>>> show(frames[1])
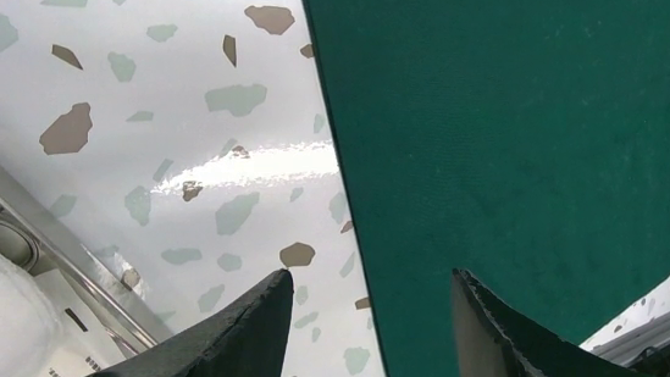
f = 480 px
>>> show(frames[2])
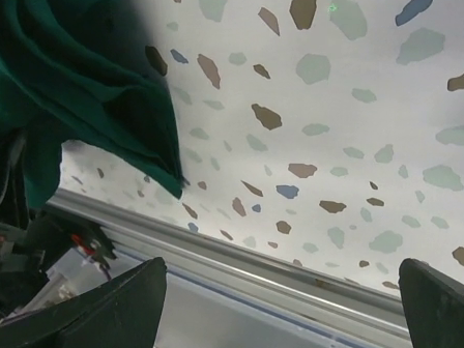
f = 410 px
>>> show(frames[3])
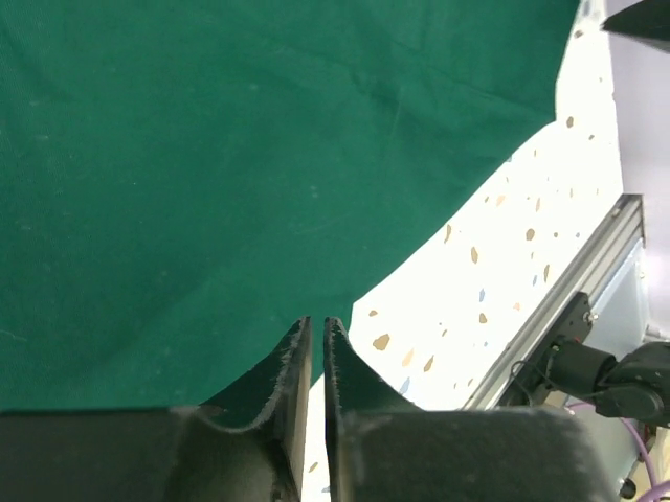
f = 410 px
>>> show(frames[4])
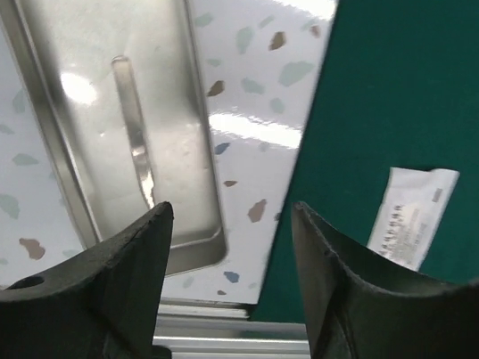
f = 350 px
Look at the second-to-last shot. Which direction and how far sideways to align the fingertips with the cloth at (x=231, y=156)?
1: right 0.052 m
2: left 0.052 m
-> 2: left 0.052 m
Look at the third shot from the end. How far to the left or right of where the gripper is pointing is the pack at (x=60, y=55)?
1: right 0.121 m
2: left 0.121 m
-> 2: left 0.121 m
